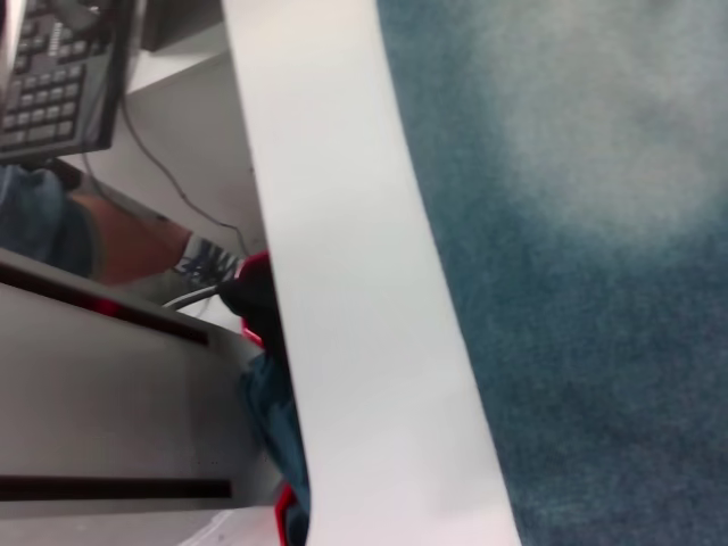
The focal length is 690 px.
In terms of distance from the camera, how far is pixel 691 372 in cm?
20.5

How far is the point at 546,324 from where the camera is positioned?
22.4 centimetres

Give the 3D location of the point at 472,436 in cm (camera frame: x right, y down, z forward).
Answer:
(3.3, 5.3, 22.7)

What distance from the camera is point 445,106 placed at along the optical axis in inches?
10.30

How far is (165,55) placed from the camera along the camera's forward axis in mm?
533

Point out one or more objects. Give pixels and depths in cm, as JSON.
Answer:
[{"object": "keyboard", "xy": [56, 75], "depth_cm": 54.9}]

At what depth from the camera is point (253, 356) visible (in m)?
0.689

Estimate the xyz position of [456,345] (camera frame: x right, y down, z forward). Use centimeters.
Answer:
(2.9, 2.4, 23.7)

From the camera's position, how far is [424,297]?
0.247m

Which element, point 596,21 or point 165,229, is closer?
point 596,21

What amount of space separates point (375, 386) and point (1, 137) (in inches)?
18.02

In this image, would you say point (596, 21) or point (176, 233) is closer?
point (596, 21)

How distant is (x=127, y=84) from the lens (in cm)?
54.4

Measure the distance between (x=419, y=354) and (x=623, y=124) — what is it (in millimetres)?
104

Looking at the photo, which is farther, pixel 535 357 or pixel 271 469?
pixel 271 469

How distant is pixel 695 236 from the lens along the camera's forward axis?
215 mm

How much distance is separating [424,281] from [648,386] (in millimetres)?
82

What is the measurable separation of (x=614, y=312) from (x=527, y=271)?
0.031 meters
